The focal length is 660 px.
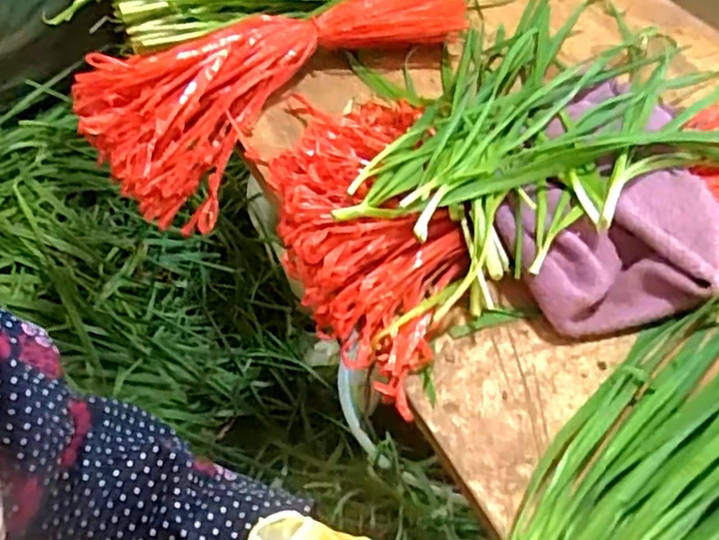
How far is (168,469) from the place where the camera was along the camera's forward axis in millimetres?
329

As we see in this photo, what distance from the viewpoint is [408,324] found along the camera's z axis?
1.377 ft

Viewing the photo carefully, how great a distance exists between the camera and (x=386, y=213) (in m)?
0.429

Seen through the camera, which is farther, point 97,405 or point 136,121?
point 136,121

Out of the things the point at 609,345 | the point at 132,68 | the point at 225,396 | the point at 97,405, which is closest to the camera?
the point at 97,405

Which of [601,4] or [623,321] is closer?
[623,321]

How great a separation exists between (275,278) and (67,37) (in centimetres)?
45.3

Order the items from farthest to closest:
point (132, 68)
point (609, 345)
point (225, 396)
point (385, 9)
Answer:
point (225, 396), point (385, 9), point (132, 68), point (609, 345)

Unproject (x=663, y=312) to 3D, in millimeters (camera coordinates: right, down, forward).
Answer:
(190, 26, 445)

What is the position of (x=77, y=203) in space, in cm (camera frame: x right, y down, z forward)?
(-37.4, -8.8, 83.6)

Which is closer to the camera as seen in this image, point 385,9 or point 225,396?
point 385,9

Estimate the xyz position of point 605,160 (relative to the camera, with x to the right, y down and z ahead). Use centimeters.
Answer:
(16.4, -7.5, 46.5)

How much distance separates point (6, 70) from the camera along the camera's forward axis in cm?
87.8

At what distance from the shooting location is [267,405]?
0.901m

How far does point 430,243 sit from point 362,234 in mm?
47

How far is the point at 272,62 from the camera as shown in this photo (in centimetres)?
53.6

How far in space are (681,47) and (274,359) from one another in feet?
2.007

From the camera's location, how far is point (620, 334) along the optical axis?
443mm

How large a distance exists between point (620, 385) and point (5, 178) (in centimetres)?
72.2

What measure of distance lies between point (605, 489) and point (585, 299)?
0.374 feet

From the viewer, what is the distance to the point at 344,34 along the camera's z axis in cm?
56.5

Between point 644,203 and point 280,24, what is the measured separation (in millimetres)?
318

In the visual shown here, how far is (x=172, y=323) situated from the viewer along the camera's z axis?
0.798m
